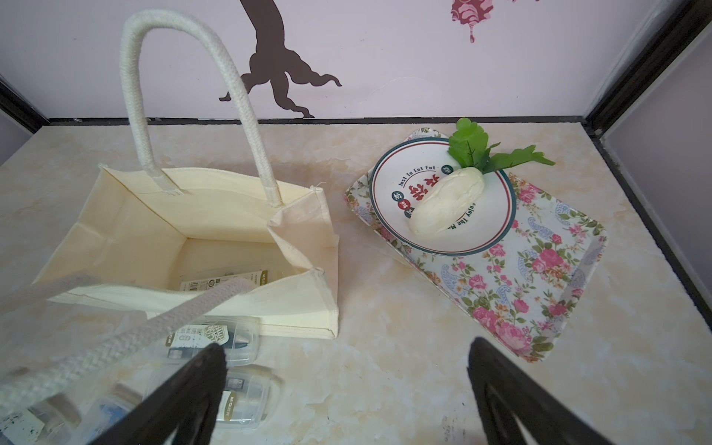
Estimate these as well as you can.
Distance of the spot at column 553, row 374 from camera < 400 mm? Return a boolean.
true
Range to the spot at column 396, row 211 (millimeters)? Just the number.
364
What depth does the camera see the spot at column 407, row 76 at (millimeters)? Just the number.
461
How far off is the spot at column 511, row 346 from whoever took this picture (millimeters)? Just the number.
276
depth of the spot at column 504, row 49 relative to the spot at column 544, row 252, how much more
I need it in millimeters. Just the number.
91
how about the spot at column 490, row 329, is it farther than 100 mm from the camera
Return a boolean.
true
What's the length of the vector from the spot at column 544, row 252 to the spot at column 511, row 346 (millimeters)? Just the number.
129
